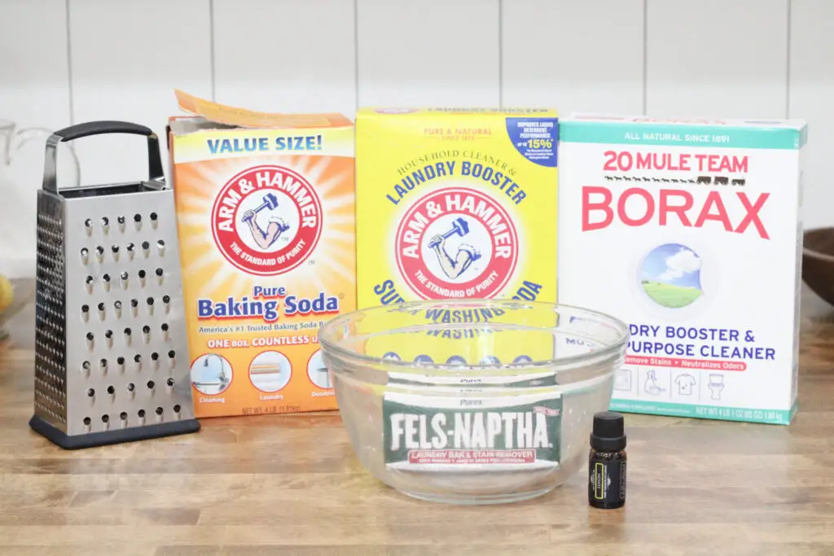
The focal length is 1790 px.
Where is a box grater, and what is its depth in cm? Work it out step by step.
Pixel: (109, 306)
Edge pixels: (104, 120), (114, 441)
Size in the image = √((114 − 104)² + (441 − 120)²) = 321 px
Physical size ≈ 23.9 cm
Distance from the camera = focal length × physical size / size in the image = 1790 × 23.9 / 321 = 133.3 cm
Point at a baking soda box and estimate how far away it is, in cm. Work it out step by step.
Pixel: (261, 251)
Edge pixels: (261, 113), (264, 411)
Size in the image = √((264 − 261)² + (411 − 113)²) = 298 px
Physical size ≈ 23.1 cm
Distance from the camera = focal length × physical size / size in the image = 1790 × 23.1 / 298 = 138.8 cm
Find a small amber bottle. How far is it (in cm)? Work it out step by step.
Pixel: (607, 461)
Edge pixels: (605, 509), (609, 411)
Size in the image = √((609 − 605)² + (509 − 411)²) = 98 px
Physical size ≈ 6.6 cm
Distance from the camera = focal length × physical size / size in the image = 1790 × 6.6 / 98 = 120.6 cm
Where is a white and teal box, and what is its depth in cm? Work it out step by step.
Pixel: (688, 257)
Edge pixels: (643, 117), (740, 420)
Size in the image = √((740 − 643)² + (420 − 117)²) = 318 px
Physical size ≈ 24.2 cm
Distance from the camera = focal length × physical size / size in the image = 1790 × 24.2 / 318 = 136.2 cm
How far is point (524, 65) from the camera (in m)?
1.812
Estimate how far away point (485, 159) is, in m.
1.380
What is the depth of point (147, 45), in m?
1.804
